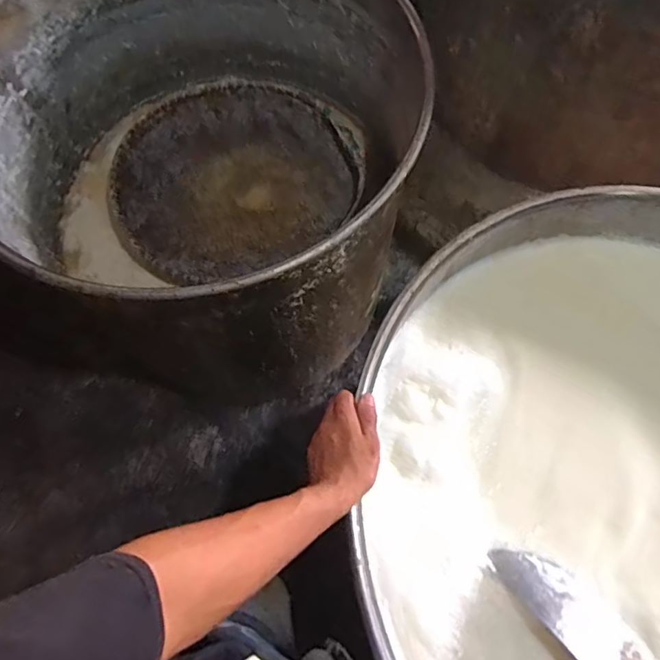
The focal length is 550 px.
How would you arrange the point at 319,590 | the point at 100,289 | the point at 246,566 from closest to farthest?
1. the point at 246,566
2. the point at 100,289
3. the point at 319,590

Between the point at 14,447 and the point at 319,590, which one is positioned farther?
the point at 14,447

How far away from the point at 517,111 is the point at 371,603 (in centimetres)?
124.0

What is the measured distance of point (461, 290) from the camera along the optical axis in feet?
2.730

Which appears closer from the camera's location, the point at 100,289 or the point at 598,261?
the point at 100,289

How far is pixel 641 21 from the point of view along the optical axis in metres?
1.000

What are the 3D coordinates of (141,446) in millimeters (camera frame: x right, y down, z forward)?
(-469, 270, 1427)

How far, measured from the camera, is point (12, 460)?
55.59 inches

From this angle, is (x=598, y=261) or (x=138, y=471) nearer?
(x=598, y=261)

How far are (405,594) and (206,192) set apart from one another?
90.2 cm

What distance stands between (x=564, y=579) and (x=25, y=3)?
1226 millimetres

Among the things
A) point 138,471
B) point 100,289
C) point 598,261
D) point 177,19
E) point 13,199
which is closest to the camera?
point 100,289

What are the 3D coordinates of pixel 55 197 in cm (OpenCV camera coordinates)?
(-60.1, -29.5, 115.8)

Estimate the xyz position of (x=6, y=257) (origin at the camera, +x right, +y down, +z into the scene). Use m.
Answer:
(-0.432, -0.102, 0.720)

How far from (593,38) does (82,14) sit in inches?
42.85

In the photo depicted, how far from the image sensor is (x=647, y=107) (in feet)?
3.947

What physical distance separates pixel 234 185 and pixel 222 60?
13.96 inches

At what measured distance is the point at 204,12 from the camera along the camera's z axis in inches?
45.11

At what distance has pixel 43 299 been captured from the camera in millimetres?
1494

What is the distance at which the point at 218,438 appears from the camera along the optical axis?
4.680 feet

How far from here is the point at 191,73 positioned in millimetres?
1302

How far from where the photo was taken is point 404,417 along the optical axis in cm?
76.9

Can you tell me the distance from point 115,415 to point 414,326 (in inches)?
37.33
